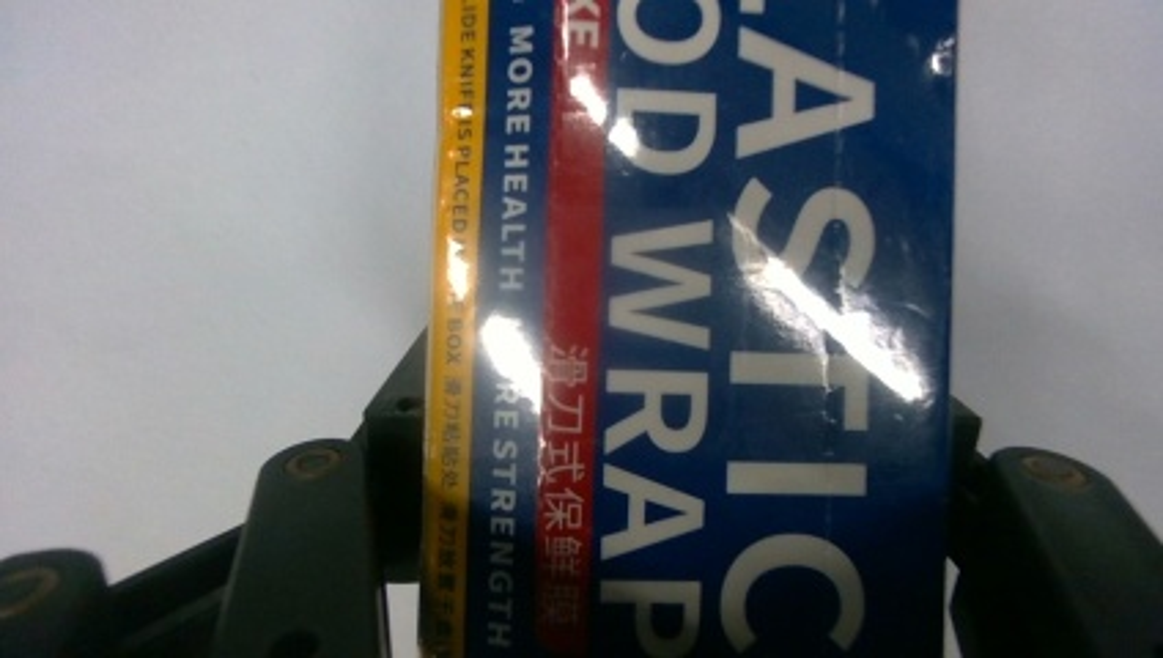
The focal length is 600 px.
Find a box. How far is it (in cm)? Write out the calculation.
Position in the image: (689, 445)
Opposite edges: (432, 329), (947, 329)
Apparent size = 947 − 432 = 515 px
Actual size ≈ 4.8 cm
Distance from the camera = focal length × actual size ÷ apparent size = 600 × 4.8 ÷ 515 = 5.6 cm
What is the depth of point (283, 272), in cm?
12.2
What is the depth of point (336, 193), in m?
0.122
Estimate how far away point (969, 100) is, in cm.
11.7
